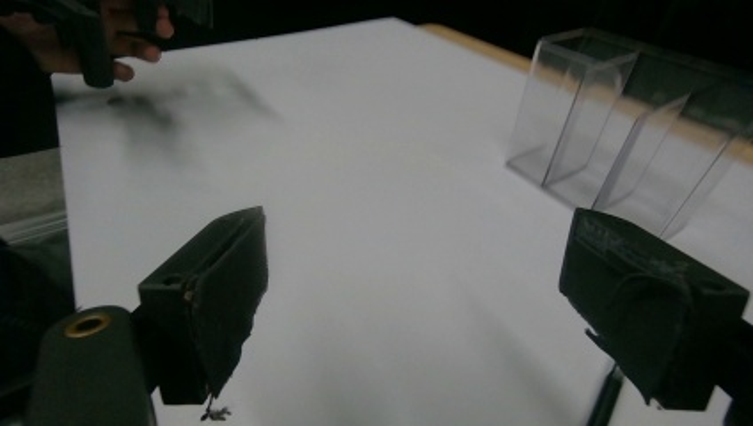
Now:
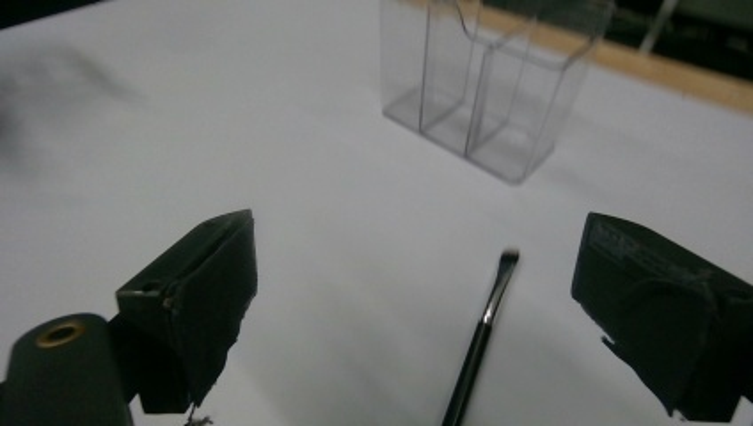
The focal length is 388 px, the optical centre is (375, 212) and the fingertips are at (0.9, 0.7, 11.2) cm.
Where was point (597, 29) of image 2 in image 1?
[747, 123]
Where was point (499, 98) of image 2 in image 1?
[630, 173]
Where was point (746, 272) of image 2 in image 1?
out of view
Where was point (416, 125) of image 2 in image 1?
[540, 179]
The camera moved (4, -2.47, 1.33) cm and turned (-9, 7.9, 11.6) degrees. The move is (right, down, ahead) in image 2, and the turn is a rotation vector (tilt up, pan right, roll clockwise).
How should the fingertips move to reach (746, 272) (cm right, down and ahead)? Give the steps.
In image 1: out of view, so can't triangulate
Depth by eye ~ 21.4 cm
Right of the camera ~ 20.7 cm
Down from the camera ~ 3.3 cm
Offset = (right, down, depth) - fingertips = (20.7, 3.3, 21.4) - (0.9, 0.7, 11.2) = (19.8, 2.6, 10.2) cm
Between the fingers? no
